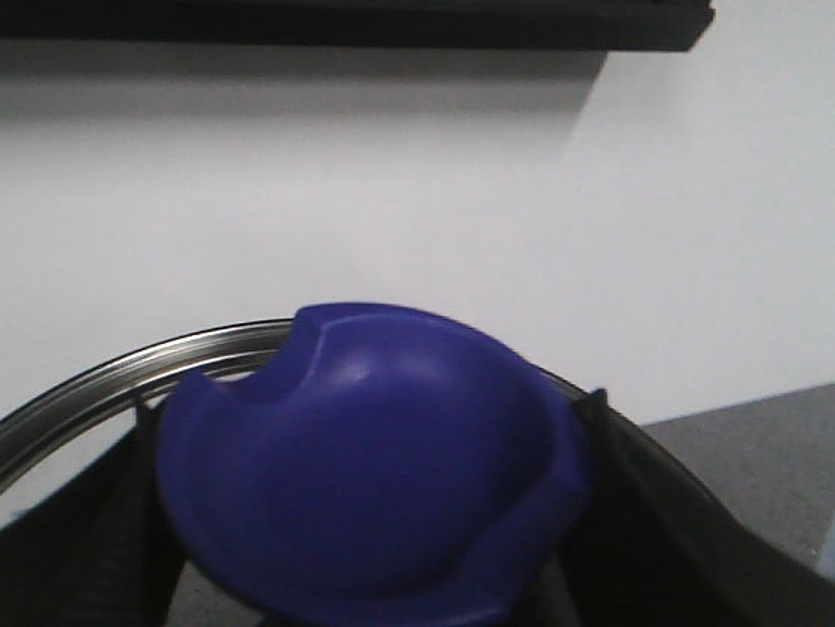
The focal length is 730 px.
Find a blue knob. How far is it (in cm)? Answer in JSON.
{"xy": [387, 478], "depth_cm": 10.8}
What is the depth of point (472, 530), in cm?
10.1
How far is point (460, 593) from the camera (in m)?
0.09
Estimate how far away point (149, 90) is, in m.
0.36
